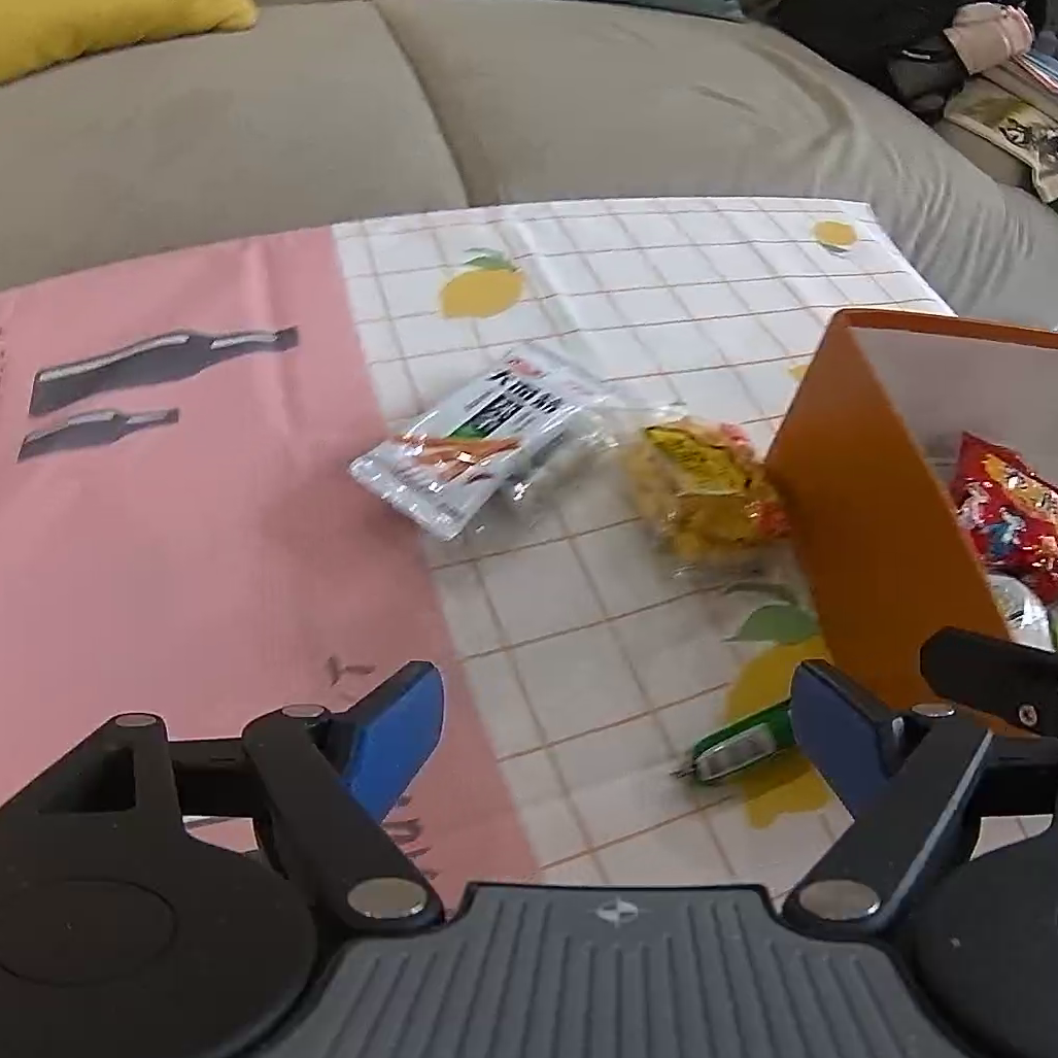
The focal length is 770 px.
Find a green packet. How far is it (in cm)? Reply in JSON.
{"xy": [740, 743], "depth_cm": 30.0}
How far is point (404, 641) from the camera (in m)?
0.323
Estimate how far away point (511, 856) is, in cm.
27.2
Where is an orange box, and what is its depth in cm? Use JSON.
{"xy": [871, 506], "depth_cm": 32.6}
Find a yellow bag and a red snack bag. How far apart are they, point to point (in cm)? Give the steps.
Yellow bag: pixel (701, 495), depth ≈ 35.7 cm
Red snack bag: pixel (1019, 514), depth ≈ 36.6 cm
Gap across the image ≈ 17.4 cm
Depth gap = 36.6 - 35.7 = 0.9 cm
Straight-line distance = sqrt(gap across the image^2 + depth gap^2) = sqrt(17.4^2 + 0.9^2) = 17.4 cm
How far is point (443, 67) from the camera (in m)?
0.731
